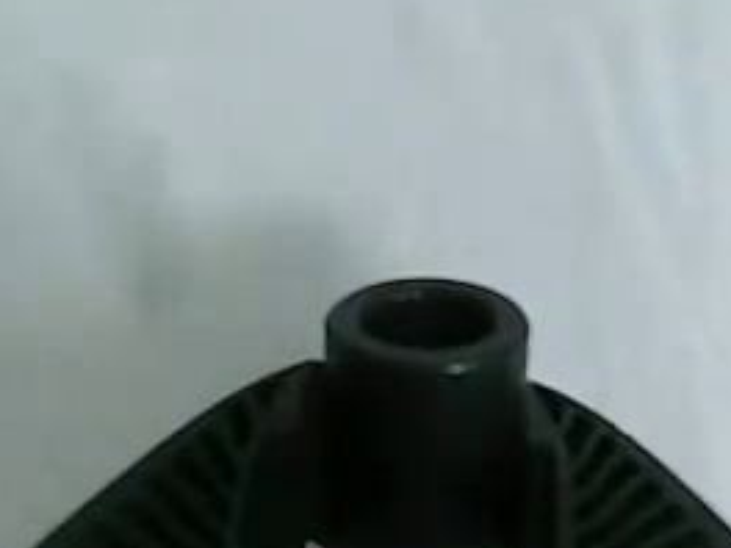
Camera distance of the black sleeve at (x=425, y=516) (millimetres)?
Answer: Roughly 119 mm from the viewpoint.
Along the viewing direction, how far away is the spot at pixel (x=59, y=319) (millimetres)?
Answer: About 141 mm.
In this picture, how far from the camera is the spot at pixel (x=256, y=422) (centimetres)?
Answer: Somewhere near 11.9 cm.
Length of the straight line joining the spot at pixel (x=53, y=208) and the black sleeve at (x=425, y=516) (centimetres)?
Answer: Just about 5.5 cm.
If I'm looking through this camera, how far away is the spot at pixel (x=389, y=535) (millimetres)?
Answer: 121 mm from the camera.
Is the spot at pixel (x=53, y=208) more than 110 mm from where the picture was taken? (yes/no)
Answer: yes
